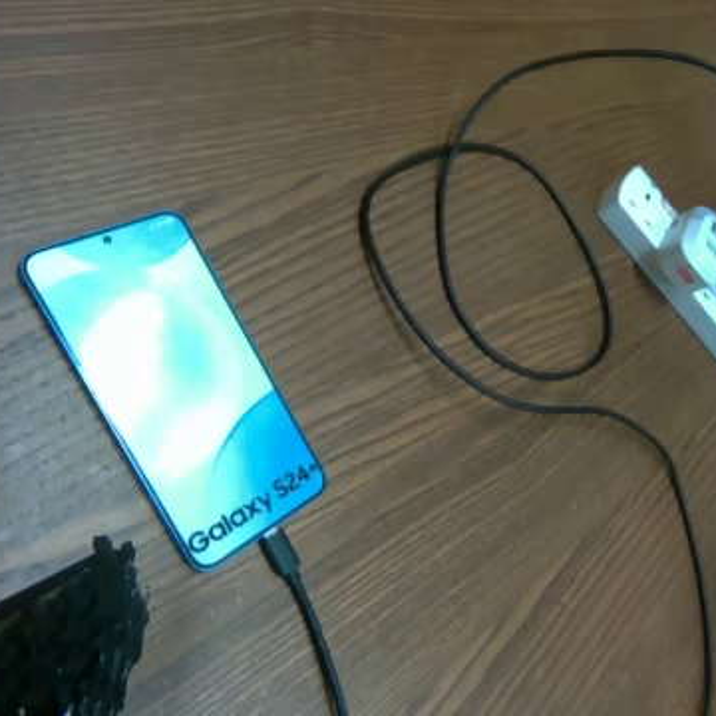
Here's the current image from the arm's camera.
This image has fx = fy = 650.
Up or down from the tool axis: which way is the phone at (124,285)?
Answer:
Down
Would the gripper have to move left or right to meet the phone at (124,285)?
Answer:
Left
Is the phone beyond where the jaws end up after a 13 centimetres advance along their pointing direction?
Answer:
Yes
